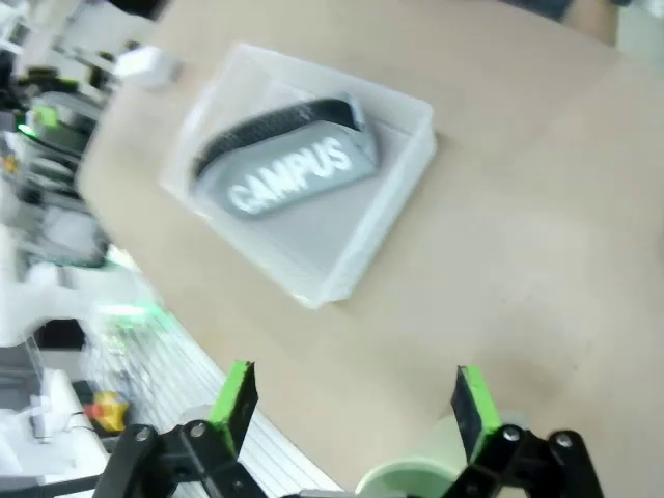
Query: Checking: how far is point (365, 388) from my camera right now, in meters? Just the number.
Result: 0.384
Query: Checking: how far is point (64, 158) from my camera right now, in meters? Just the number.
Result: 1.855
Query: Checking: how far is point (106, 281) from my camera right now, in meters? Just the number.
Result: 0.714
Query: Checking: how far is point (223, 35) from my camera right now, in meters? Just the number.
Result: 0.568
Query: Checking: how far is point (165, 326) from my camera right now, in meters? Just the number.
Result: 0.742
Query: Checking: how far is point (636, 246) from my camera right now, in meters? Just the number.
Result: 0.272
